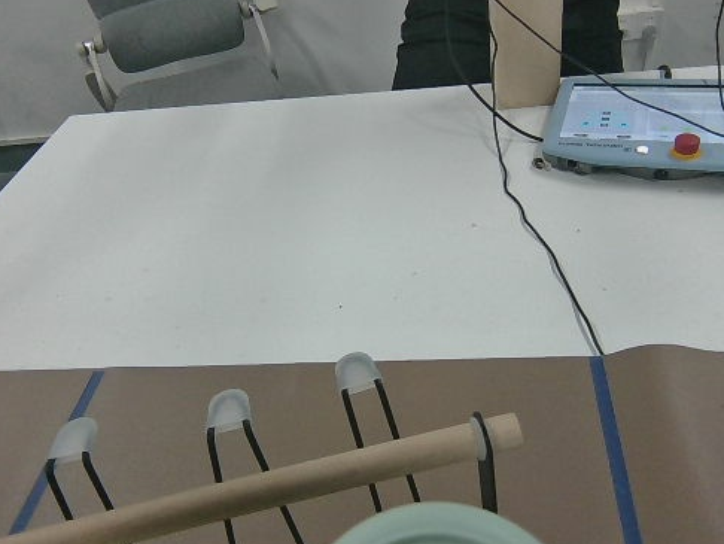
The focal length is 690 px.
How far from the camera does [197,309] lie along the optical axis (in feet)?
2.612

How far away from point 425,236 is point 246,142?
0.397 meters

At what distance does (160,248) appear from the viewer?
903mm

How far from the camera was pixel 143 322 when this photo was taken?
791 millimetres

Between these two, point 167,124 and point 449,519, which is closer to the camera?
point 449,519

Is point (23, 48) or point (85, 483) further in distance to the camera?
point (23, 48)

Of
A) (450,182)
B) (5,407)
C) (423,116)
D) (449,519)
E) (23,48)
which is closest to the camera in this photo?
(449,519)

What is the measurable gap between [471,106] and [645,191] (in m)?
0.338

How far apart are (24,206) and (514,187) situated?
70.6 cm

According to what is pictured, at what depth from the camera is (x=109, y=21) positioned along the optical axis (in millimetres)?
2065

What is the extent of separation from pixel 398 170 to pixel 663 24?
171.3 centimetres

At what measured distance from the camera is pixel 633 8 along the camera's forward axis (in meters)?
2.211

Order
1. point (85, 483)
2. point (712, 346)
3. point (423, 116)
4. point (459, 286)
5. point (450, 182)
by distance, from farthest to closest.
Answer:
point (423, 116) → point (450, 182) → point (459, 286) → point (712, 346) → point (85, 483)

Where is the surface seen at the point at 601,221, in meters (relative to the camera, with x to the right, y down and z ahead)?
(0.284, -0.060, 0.812)

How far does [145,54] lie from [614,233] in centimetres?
175.6

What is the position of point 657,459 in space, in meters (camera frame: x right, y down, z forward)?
(0.193, 0.123, 0.445)

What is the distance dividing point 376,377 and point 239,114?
0.929 meters

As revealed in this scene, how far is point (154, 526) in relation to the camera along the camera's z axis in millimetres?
265

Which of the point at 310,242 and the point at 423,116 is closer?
the point at 310,242

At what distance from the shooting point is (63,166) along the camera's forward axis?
1.119 m

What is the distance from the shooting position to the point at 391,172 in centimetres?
96.3

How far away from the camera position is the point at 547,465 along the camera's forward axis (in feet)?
1.493

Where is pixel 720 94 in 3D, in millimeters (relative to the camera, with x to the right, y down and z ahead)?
(492, -244, 931)
